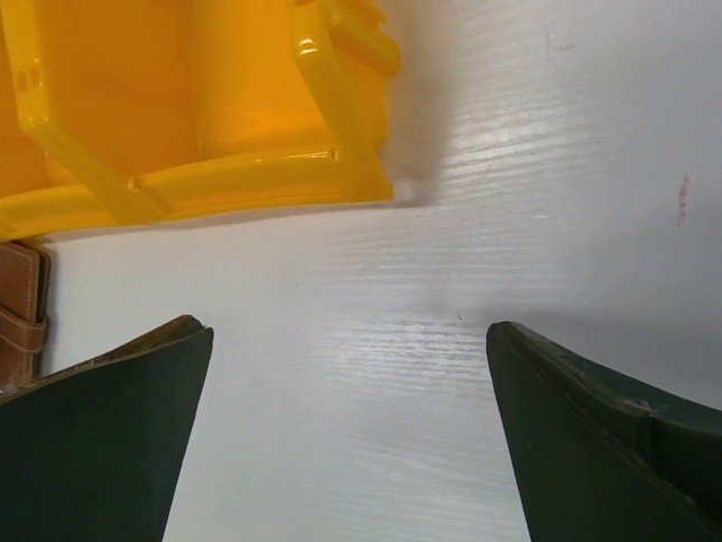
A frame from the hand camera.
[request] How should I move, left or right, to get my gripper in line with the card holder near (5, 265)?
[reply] left
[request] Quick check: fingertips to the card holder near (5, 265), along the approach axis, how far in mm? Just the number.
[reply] 118
